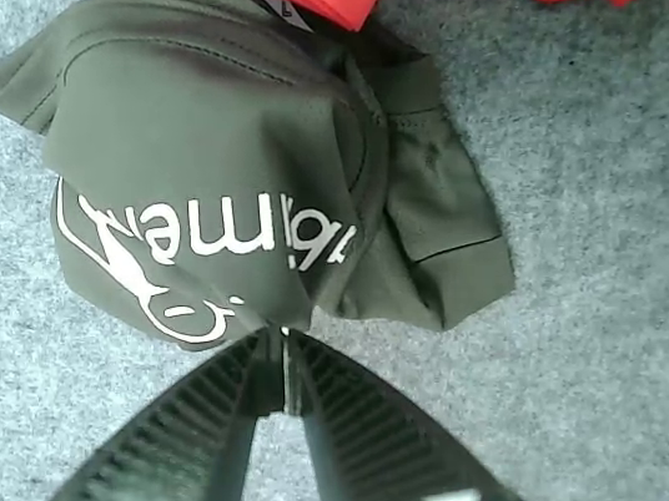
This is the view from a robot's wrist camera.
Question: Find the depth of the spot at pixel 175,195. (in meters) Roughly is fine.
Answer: 0.13

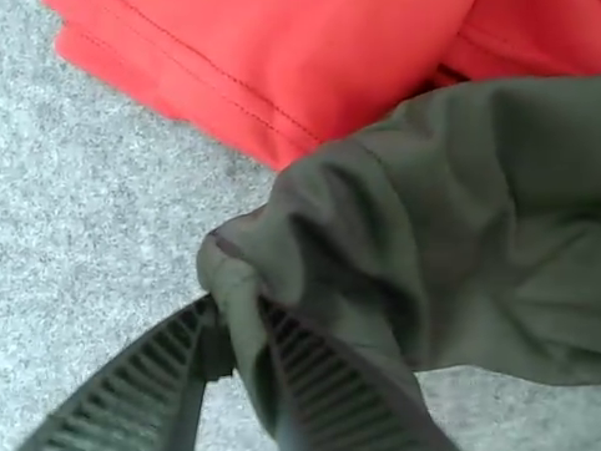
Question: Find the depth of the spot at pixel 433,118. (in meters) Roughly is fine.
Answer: 0.16

